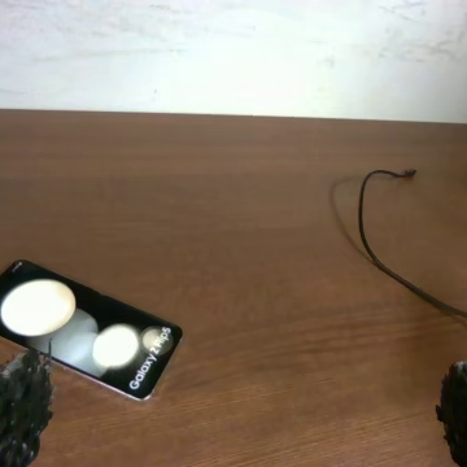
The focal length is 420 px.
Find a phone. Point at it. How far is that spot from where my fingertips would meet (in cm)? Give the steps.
Where the fingertips would meet: pixel (248, 383), depth ≈ 9.5 cm
Phone: pixel (40, 310), depth ≈ 35.0 cm
Forward = object depth − fingertip depth = 35.0 − 9.5 = 25.5 cm
Right of the fingertips ≈ -17.6 cm
Down from the fingertips ≈ 3.0 cm
Distance = √(forward² + right² + down²) = √(25.5² + (-17.6)² + 3.0²) = 31.1 cm
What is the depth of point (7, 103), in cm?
54.0
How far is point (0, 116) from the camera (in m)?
0.533
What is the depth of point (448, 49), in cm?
70.5
